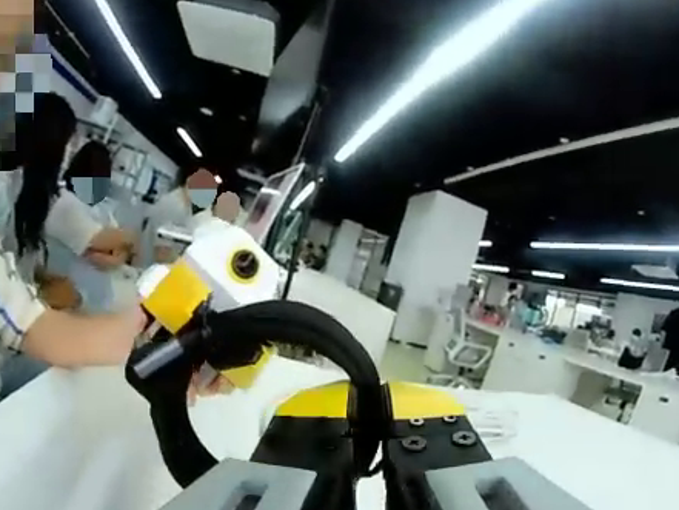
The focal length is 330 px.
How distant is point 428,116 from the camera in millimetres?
3113

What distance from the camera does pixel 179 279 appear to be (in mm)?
123

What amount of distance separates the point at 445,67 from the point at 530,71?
0.681m

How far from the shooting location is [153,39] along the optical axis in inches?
105.12

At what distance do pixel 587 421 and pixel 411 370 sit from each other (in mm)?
2800

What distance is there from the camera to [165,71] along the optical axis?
10.975 feet

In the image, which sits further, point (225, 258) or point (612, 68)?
point (612, 68)

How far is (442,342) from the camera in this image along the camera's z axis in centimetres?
356.2

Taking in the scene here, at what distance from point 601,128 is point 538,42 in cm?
107.9

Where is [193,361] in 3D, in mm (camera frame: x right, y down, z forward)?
(-53, 38, 105)

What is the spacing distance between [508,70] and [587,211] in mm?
2613

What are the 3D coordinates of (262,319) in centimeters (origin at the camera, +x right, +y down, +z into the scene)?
(-2.6, 2.1, 10.5)

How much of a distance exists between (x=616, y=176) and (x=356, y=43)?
298.2cm

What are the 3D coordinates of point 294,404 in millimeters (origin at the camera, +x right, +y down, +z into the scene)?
(-15, 47, 94)

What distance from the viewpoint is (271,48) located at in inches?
92.50

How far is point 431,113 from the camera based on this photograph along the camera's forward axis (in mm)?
3029

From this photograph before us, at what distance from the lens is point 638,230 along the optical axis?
9.919 feet

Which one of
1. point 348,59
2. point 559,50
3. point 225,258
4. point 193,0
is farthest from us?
point 348,59

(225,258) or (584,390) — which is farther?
(584,390)

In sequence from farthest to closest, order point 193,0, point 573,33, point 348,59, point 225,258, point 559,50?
point 348,59 → point 193,0 → point 559,50 → point 573,33 → point 225,258

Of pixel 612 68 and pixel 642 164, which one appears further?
pixel 642 164

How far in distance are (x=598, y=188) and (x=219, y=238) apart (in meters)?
4.113

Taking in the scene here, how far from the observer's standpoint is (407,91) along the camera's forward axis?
8.612 ft
